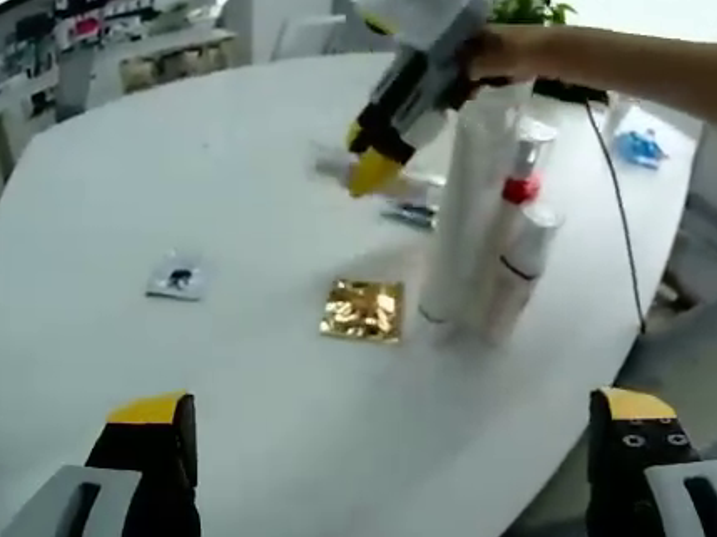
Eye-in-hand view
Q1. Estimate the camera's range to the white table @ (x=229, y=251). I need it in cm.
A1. About 32.6 cm.

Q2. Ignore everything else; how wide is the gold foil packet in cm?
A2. About 6.5 cm.

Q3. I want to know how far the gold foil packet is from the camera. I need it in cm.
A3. About 28.9 cm.

